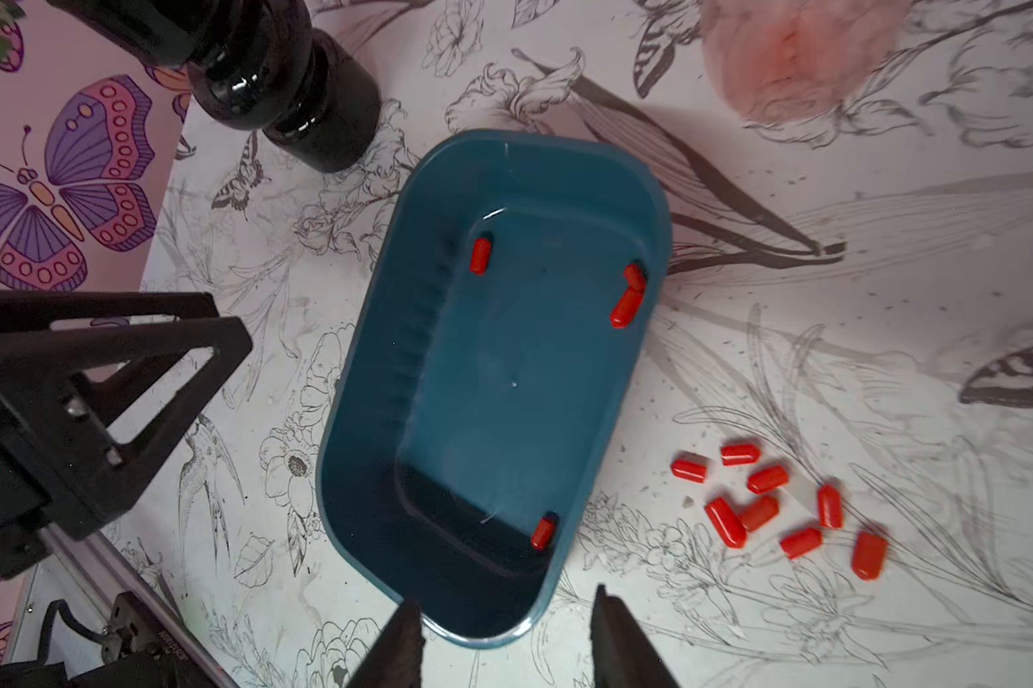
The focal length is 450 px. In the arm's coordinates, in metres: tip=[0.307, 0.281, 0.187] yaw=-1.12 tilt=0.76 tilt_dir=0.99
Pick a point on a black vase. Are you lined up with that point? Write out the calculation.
Black vase: at (275, 79)
Going straight down, the gripper lands at: (649, 517)
Gap right in the picture: about -0.220 m
Gap up in the picture: about 0.268 m
Picture right, in the arm's axes = (cos(yaw), sin(yaw)) = (cos(-1.12), sin(-1.12)) = (0.436, -0.900)
Picture up, in the arm's axes = (-sin(yaw), cos(yaw)) = (0.900, 0.436)
Move = gap right * picture right + gap up * picture up = -0.220 * (0.436, -0.900) + 0.268 * (0.900, 0.436) = (0.145, 0.315) m
Goal = tip + move = (0.307, 0.281) + (0.145, 0.315) = (0.452, 0.596) m
Length of the move = sqrt(0.145^2 + 0.315^2) = 0.347 m
Lined up (within 0.02 m)? 0.347 >= 0.02, so no
